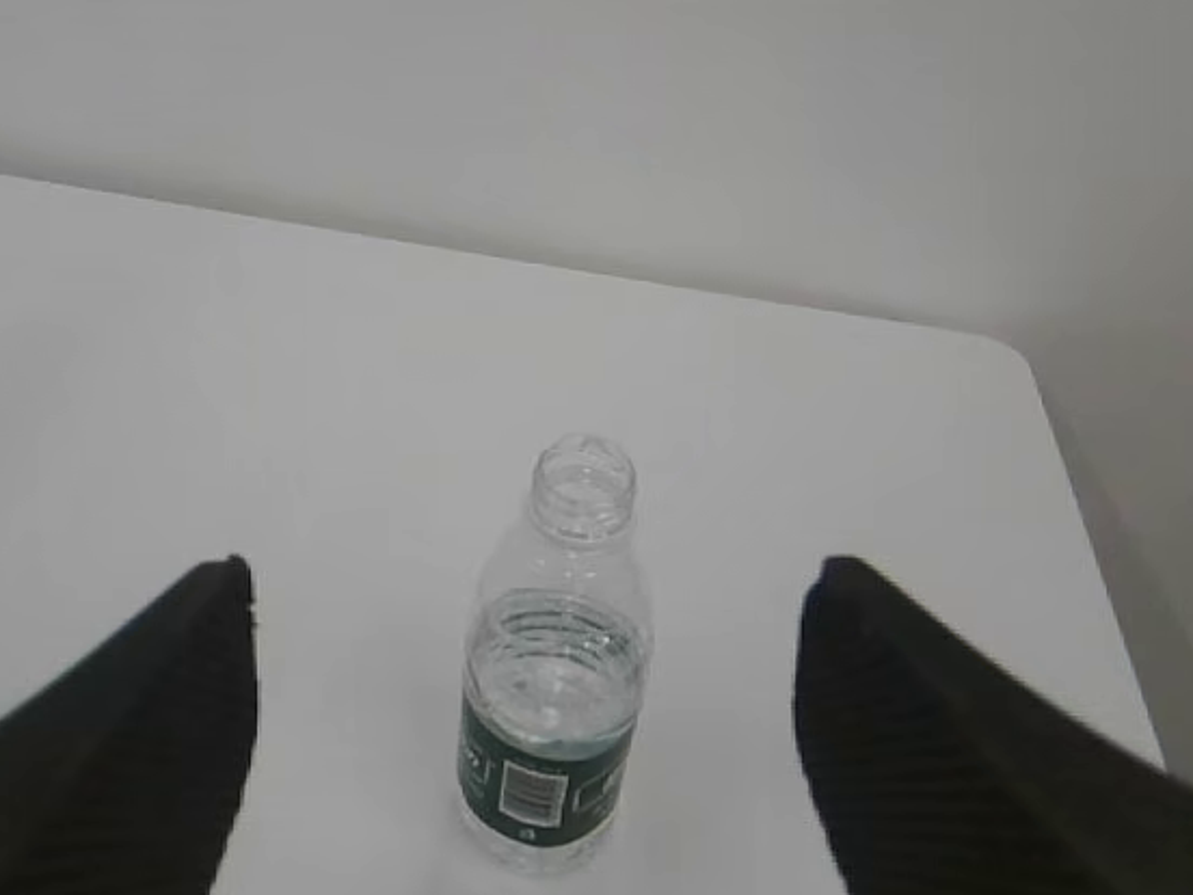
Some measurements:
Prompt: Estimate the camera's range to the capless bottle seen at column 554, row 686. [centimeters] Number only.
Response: 32.1

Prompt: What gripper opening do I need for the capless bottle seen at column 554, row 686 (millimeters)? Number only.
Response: 57

